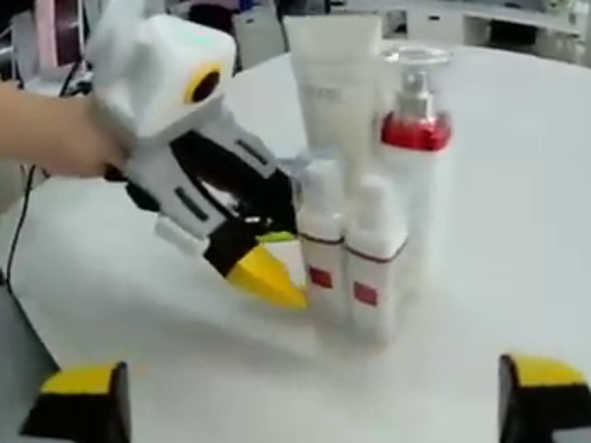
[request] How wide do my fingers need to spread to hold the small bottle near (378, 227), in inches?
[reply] 1 in
